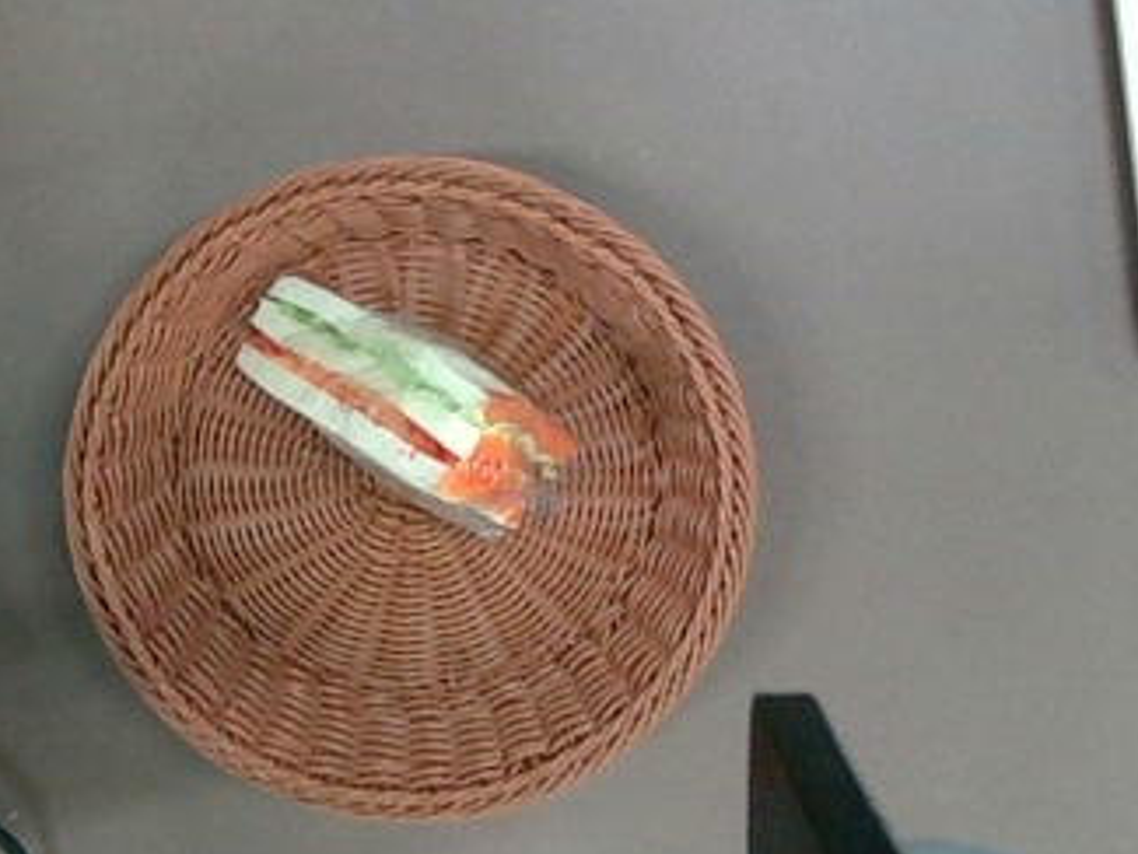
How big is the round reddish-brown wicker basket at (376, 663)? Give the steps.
Real size ≈ 29.1 cm
Edges: (68, 488), (754, 488)
Size in pixels = 754 - 68 = 686 px
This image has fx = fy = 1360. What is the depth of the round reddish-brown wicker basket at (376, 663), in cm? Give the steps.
Depth = focal length × real size / size in pixels = 1360 × 29.1 / 686 = 57.7 cm
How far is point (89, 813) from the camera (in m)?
0.65
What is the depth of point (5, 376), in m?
0.62
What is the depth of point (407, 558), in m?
0.62
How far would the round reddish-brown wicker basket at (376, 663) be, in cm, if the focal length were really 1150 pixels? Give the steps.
Depth = focal length × real size / size in pixels = 1150 × 29.1 / 686 = 48.8 cm
